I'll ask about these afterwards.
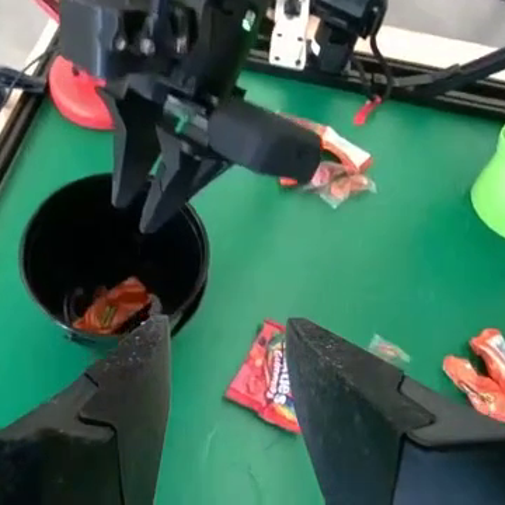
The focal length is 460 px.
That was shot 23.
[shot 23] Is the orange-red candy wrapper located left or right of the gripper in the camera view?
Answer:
Right.
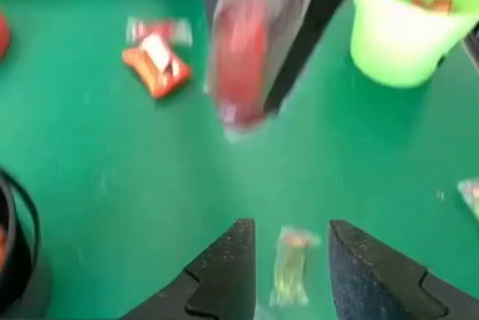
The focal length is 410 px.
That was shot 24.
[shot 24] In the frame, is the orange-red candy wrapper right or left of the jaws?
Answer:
Left.
